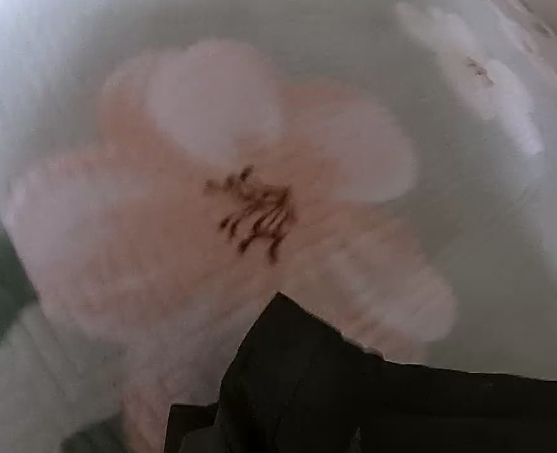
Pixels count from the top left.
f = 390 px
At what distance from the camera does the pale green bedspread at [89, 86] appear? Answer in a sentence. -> Looking through the camera, the pale green bedspread at [89, 86] is about 14.7 centimeters away.
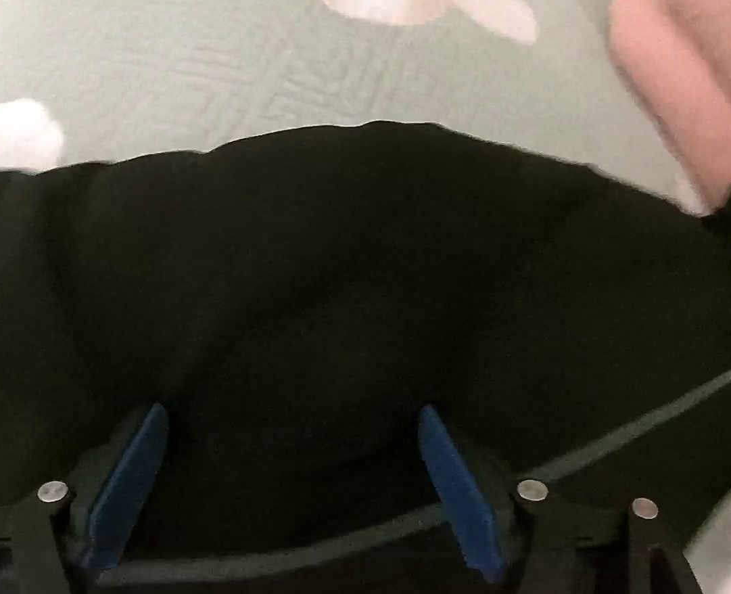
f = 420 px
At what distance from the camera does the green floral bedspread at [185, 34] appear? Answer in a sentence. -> Looking through the camera, the green floral bedspread at [185, 34] is about 14.7 centimeters away.
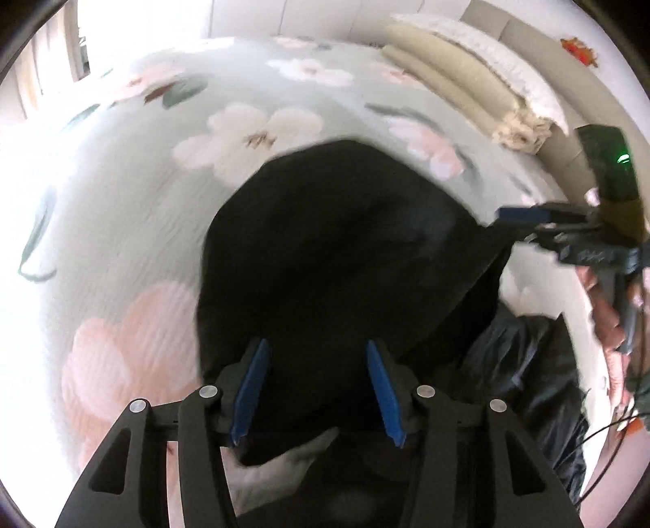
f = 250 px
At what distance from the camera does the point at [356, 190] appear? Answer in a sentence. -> Looking through the camera, the point at [356, 190] is about 14.6 centimeters away.
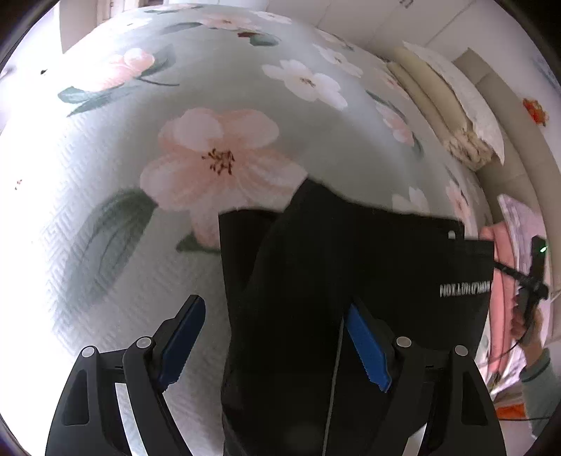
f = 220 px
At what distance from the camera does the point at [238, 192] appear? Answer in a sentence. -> Looking through the camera, the point at [238, 192] is about 23.0 centimeters away.
